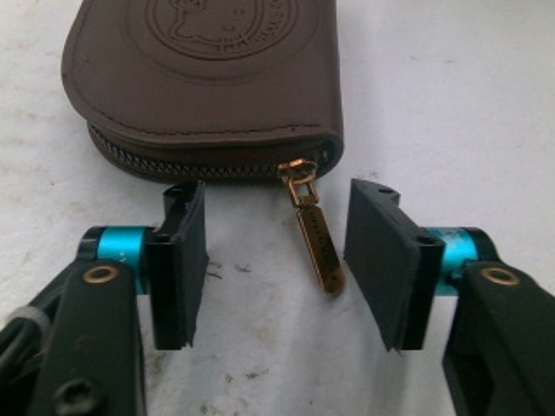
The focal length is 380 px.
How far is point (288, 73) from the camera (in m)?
0.108
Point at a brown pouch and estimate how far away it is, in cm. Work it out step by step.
Position in the image: (202, 77)
Edges: (66, 90), (339, 90)
Size in pixels = 339 - 66 = 273 px
Physical size ≈ 7.8 cm
Distance = focal length · physical size / size in pixels = 380 · 7.8 / 273 = 10.9 cm
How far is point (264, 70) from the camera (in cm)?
10.8
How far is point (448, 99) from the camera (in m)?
0.139
